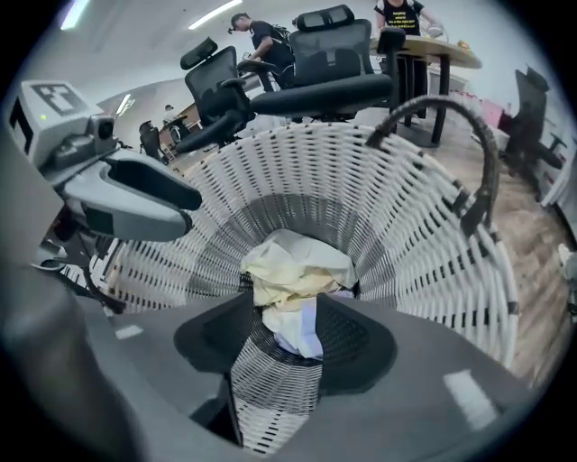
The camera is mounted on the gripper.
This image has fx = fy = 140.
measured depth of the point at (254, 117) = 30.9 in.
the point at (193, 170) → the point at (228, 164) length = 2.8 in.
sensor-to-point at (235, 244) distance = 13.6 in.
depth of the point at (228, 164) = 10.0 in.
